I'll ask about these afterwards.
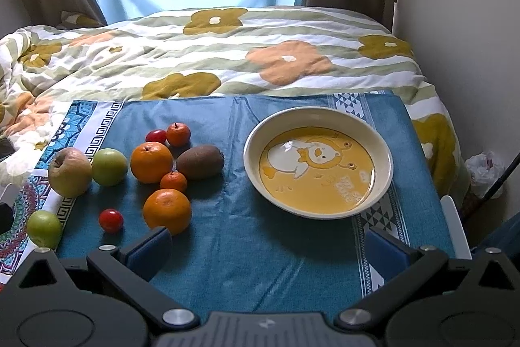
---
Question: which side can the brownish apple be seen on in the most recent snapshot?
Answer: Left

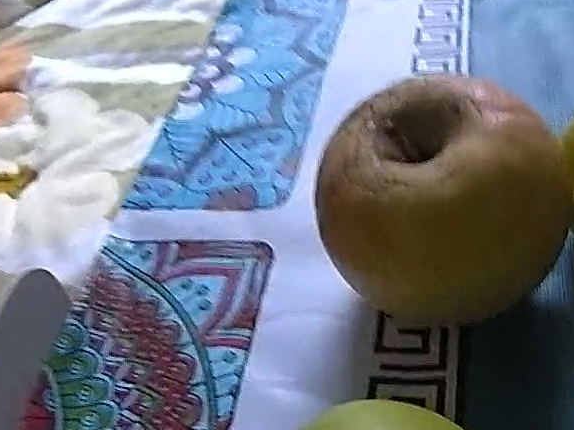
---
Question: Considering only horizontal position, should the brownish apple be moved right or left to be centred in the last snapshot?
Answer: Left

